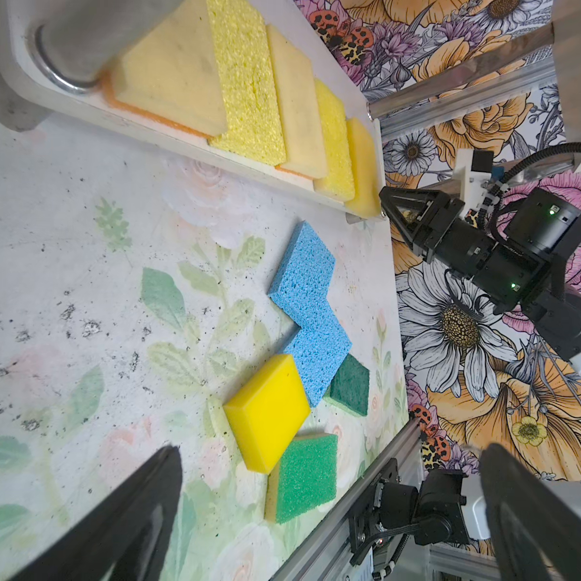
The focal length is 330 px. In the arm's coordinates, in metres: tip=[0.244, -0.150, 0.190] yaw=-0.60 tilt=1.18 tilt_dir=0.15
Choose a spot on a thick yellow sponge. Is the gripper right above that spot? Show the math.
Thick yellow sponge: pixel (268, 410)
Going straight down, the gripper lands at: (44, 413)
Offset right in the image ≈ 0.164 m
Offset up in the image ≈ -0.016 m
Image right, in the arm's axes = (cos(yaw), sin(yaw)) = (cos(-0.60), sin(-0.60)) = (0.825, -0.565)
Image up, in the arm's axes = (-sin(yaw), cos(yaw)) = (0.565, 0.825)
Move = offset right × image right + offset up × image up = 0.164 × (0.825, -0.565) + (-0.016) × (0.565, 0.825) = (0.126, -0.106) m
Goal = tip + move = (0.244, -0.150) + (0.126, -0.106) = (0.370, -0.256) m
Distance to move = √(0.126² + (-0.106)²) = 0.165 m
Lined up (within 0.02 m)? 0.165 ≥ 0.02, so no
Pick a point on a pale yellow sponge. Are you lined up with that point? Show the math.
Pale yellow sponge: pixel (252, 138)
Going straight down, the gripper lands at: (44, 413)
Offset right in the image ≈ 0.073 m
Offset up in the image ≈ 0.183 m
Image right, in the arm's axes = (cos(yaw), sin(yaw)) = (cos(-0.60), sin(-0.60)) = (0.825, -0.565)
Image up, in the arm's axes = (-sin(yaw), cos(yaw)) = (0.565, 0.825)
Move = offset right × image right + offset up × image up = 0.073 × (0.825, -0.565) + 0.183 × (0.565, 0.825) = (0.164, 0.110) m
Goal = tip + move = (0.244, -0.150) + (0.164, 0.110) = (0.408, -0.040) m
Distance to move = √(0.164² + 0.110²) = 0.197 m
Lined up (within 0.02 m)? 0.197 ≥ 0.02, so no
